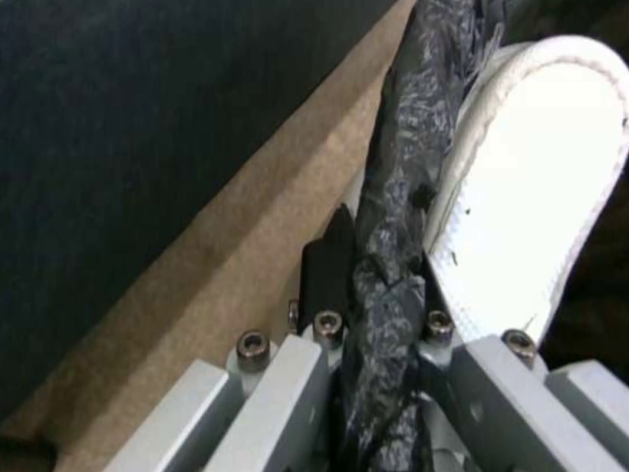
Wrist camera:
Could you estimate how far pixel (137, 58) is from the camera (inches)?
5.1 inches
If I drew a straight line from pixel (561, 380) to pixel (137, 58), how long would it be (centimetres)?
14.1 centimetres
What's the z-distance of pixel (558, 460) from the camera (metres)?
0.060 metres
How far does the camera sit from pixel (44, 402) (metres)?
0.327 metres
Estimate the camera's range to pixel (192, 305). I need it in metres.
0.375 metres
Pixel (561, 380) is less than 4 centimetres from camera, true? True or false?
False
